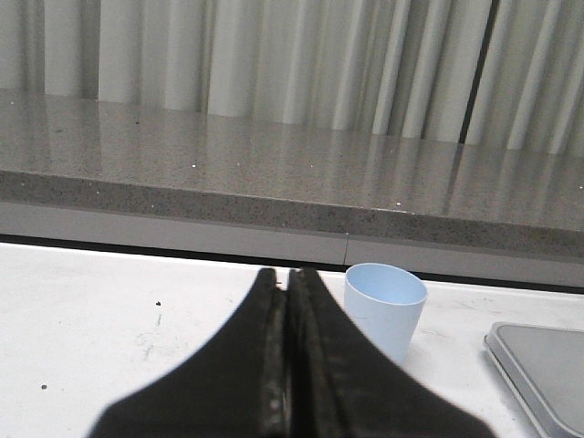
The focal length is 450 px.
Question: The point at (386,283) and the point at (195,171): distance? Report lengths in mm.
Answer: 326

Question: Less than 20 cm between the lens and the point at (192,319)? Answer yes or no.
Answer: No

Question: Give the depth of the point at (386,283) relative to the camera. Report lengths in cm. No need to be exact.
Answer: 45

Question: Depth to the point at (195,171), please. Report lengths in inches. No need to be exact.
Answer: 25

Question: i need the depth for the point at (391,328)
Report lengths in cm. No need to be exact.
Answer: 39

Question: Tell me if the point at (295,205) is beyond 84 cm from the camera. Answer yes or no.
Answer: No

